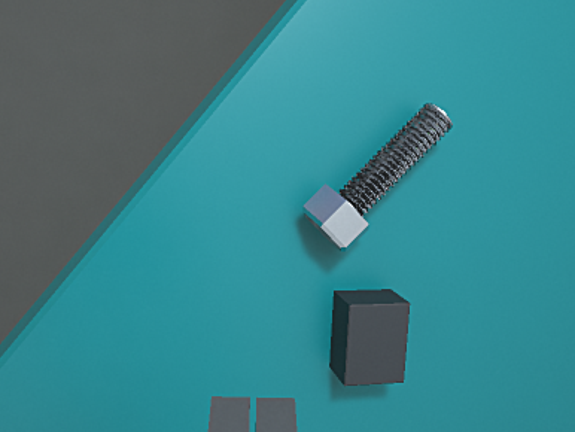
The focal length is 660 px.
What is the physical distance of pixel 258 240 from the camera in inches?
8.59

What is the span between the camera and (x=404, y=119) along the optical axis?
0.223 metres

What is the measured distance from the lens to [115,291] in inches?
8.24

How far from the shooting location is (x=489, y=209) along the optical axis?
0.779 feet

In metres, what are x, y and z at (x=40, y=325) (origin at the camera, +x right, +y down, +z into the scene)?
(-0.078, 0.035, 0.205)

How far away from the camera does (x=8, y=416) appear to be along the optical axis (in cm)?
20.8

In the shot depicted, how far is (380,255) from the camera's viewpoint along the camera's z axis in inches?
9.07

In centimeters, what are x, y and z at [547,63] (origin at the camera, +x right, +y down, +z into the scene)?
(8.9, -5.2, 23.3)

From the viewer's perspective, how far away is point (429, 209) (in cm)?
23.2

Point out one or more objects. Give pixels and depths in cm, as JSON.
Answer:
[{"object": "block", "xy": [368, 337], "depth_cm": 21.6}, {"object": "bolt", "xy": [374, 179], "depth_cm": 21.0}]

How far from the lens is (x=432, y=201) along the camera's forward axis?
0.760 ft
